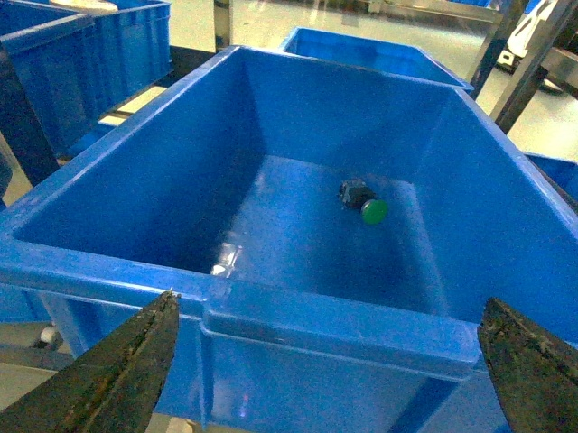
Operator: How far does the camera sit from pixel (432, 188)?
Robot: 21.2 inches
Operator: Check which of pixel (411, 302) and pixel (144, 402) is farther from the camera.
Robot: pixel (411, 302)
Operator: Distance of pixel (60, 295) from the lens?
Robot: 6.4 inches
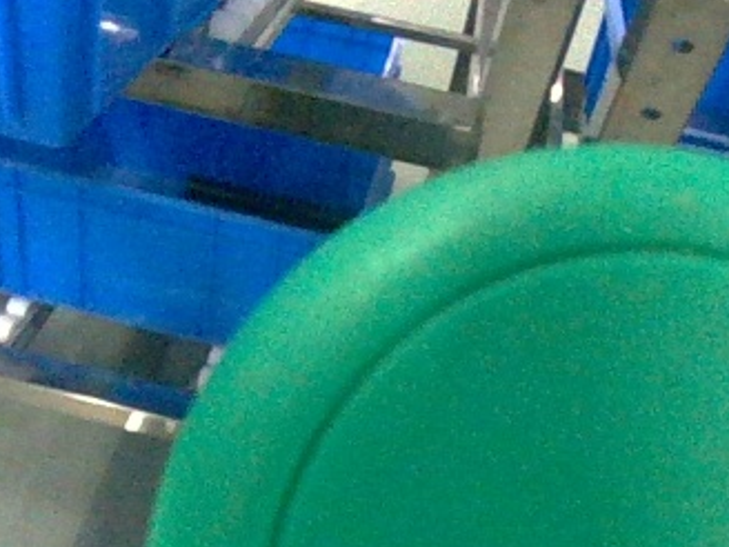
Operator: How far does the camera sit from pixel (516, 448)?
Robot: 3.1 inches
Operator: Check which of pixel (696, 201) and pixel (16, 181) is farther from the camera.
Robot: pixel (16, 181)
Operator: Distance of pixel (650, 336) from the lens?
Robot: 3.0 inches
